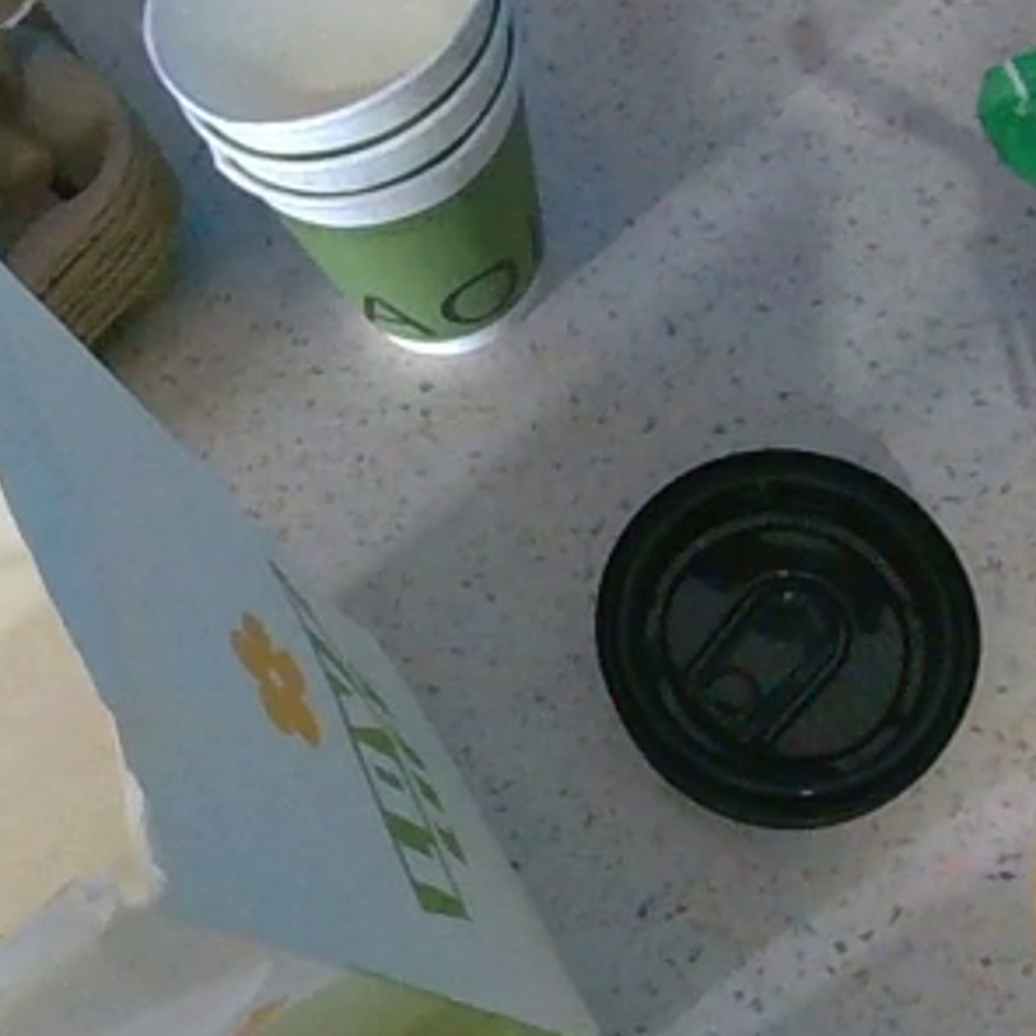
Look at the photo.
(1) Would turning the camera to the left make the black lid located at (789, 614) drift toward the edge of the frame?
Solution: yes
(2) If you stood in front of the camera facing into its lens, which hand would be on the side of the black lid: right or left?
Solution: left
